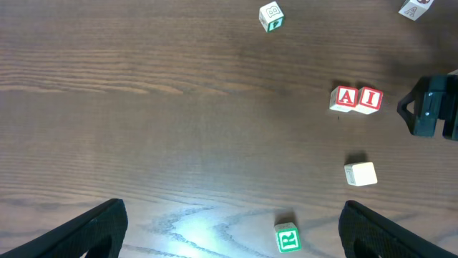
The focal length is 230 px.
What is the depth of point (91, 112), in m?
0.398
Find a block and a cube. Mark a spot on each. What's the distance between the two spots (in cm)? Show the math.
Block: pixel (360, 171), depth ≈ 32.8 cm
Cube: pixel (344, 95), depth ≈ 34.5 cm
Difference across the image ≈ 11.1 cm
Depth difference = 34.5 - 32.8 = 1.7 cm
Distance = √(difference across the image² + depth difference²) = √(11.1² + 1.7²) = 11.2 cm
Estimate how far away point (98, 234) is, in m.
0.077
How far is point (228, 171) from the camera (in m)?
0.369
